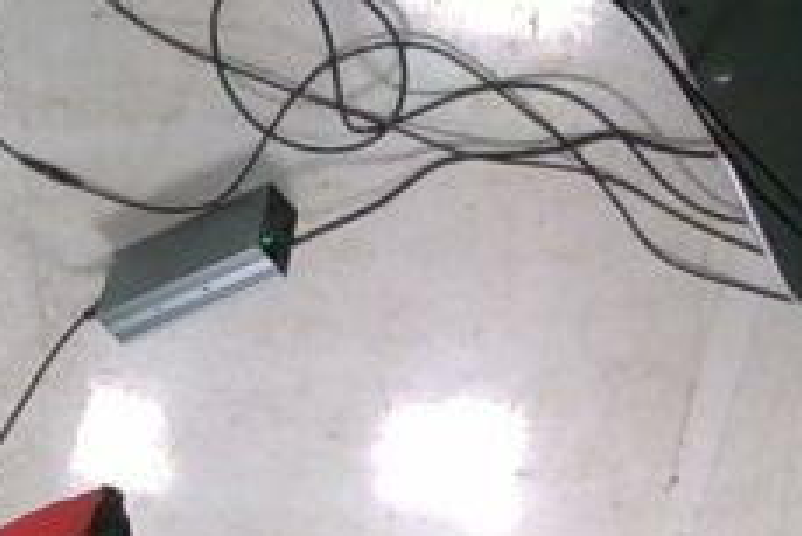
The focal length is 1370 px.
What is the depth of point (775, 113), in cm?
93.4
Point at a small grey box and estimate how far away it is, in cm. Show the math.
Position in the image: (229, 246)
Edge pixels: (99, 301), (296, 219)
Apparent size = √((296 - 99)² + (301 - 219)²) = 213 px
Real size ≈ 21.5 cm
Depth = focal length × real size / apparent size = 1370 × 21.5 / 213 = 138.3 cm
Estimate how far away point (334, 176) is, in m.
1.385
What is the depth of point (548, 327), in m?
1.512
